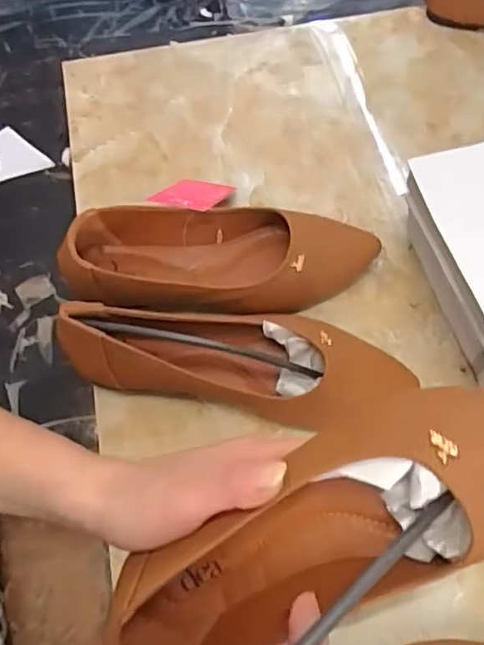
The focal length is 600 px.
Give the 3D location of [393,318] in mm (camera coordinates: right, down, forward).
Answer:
(123, -4, 481)

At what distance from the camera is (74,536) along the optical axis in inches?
17.08

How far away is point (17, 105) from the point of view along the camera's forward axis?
618mm

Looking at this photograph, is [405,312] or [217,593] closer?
[217,593]

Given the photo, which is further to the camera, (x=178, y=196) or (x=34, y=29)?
(x=34, y=29)

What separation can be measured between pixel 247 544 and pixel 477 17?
58.5 cm

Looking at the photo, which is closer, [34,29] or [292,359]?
[292,359]

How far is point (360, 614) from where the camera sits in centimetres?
39.2

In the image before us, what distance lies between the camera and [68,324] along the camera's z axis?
425 mm

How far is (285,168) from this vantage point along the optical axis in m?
0.539

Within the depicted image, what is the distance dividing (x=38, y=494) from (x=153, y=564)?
0.250 feet

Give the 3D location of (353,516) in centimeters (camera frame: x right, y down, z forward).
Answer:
(5.5, 9.5, 30.0)

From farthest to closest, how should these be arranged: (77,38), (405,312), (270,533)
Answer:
(77,38) > (405,312) > (270,533)

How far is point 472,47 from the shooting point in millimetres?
609

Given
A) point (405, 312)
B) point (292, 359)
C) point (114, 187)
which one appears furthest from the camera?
point (114, 187)

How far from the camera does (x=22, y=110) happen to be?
609mm

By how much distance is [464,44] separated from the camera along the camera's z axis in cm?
61.3

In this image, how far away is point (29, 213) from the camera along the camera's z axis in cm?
56.1

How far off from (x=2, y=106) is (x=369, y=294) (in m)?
0.418

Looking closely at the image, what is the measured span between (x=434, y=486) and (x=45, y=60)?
1.947 feet

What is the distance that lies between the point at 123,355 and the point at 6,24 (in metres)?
0.466

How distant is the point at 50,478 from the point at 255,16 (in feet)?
1.856

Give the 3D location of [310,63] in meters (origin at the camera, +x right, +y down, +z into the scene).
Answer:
(0.072, -0.270, 0.606)
